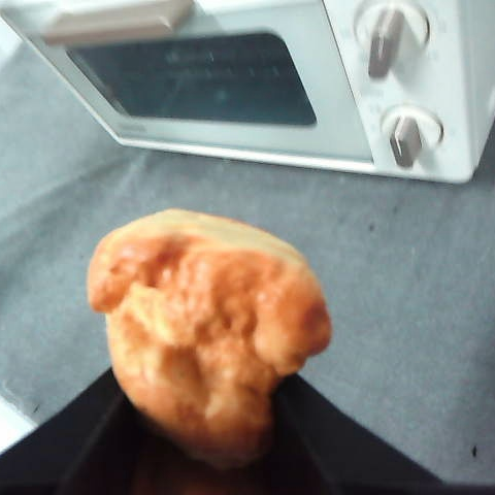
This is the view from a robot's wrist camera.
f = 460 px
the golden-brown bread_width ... 1.7 inches
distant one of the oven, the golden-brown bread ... the oven
